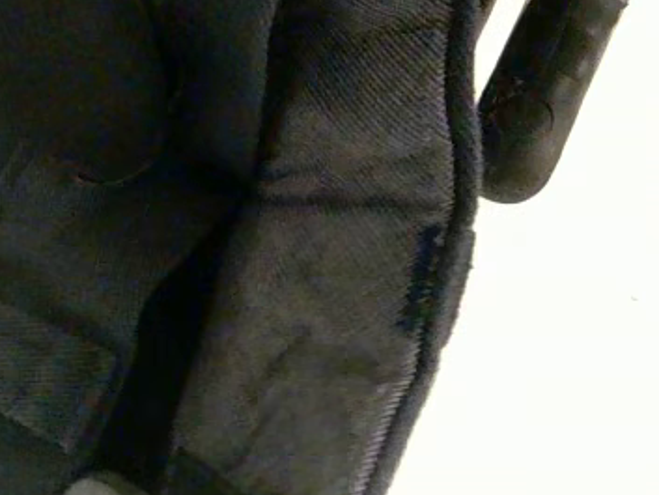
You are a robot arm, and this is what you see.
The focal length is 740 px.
Taking 300 millimeters as the threshold, is the spot at pixel <484, 236> beyond it from the camera?
Answer:
Yep.
depth from camera for the spot at pixel <454, 385>
Answer:
697 millimeters.
What's the depth to the spot at pixel <566, 376>?
Answer:
Somewhere near 673 millimeters.
How far is the spot at pixel <600, 464> from where the picture was taken?
Answer:
Around 663 millimeters.
How far into the scene is the spot at pixel <587, 202>, counting from the camera?
Answer:
That's 676 millimeters.
Find the depth of the spot at pixel <602, 139>.
Answer:
676 millimeters.
Work out how far the spot at pixel <454, 385> is from the spot at pixel <484, 236>.
Answer:
Around 140 millimeters.
